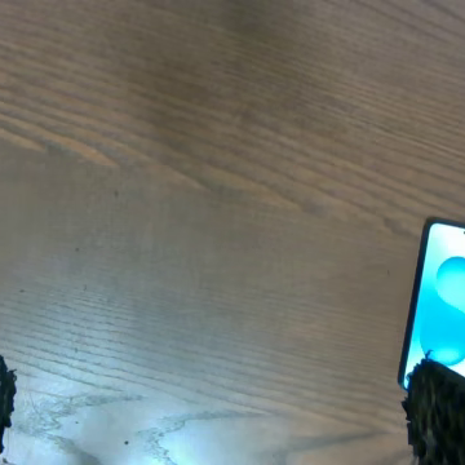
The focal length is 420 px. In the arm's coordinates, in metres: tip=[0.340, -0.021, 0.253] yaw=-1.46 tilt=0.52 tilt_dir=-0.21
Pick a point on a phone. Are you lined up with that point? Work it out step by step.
Phone: pixel (459, 246)
Where the gripper would land: (156, 282)
Error right in the picture: about 0.277 m
Error up in the picture: about 0.033 m
Picture right, in the arm's axes = (cos(yaw), sin(yaw)) = (cos(-1.46), sin(-1.46)) = (0.111, -0.994)
Picture up, in the arm's axes = (-sin(yaw), cos(yaw)) = (0.994, 0.111)
Move = error right * picture right + error up * picture up = 0.277 * (0.111, -0.994) + 0.033 * (0.994, 0.111) = (0.064, -0.272) m
Goal = tip + move = (0.340, -0.021) + (0.064, -0.272) = (0.404, -0.293) m
Distance to move = sqrt(0.064^2 + (-0.272)^2) = 0.279 m
Lined up (within 0.02 m)? 0.279 >= 0.02, so no
